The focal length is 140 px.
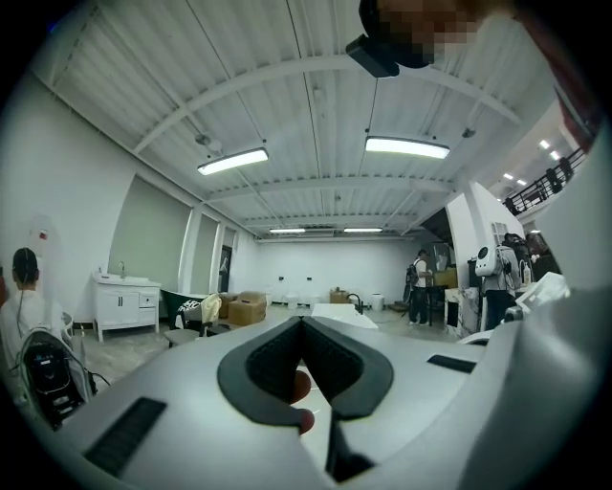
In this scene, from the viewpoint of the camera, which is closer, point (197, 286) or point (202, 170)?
point (202, 170)

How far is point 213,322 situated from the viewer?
1.16m

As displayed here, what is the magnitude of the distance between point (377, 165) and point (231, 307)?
396.5 centimetres

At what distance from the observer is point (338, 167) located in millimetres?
2244

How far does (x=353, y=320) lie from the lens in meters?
1.64

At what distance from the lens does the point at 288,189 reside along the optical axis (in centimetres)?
264.0

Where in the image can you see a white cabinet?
(124, 302)

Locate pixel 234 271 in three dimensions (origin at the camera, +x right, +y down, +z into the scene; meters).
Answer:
(-2.230, 0.840, 4.411)

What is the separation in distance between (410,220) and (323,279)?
336.9 cm

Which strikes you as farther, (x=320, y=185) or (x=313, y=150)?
(x=320, y=185)

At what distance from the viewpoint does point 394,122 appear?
1283mm

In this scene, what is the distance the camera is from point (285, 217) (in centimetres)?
443.7

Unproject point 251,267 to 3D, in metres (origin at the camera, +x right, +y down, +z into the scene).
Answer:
(-1.924, 0.809, 5.110)

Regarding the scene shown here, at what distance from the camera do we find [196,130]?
139.2cm

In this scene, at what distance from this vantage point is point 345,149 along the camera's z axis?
186.0 centimetres

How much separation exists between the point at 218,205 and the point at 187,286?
2156 millimetres

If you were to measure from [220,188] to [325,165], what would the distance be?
2.32 m

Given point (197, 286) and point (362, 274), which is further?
point (362, 274)
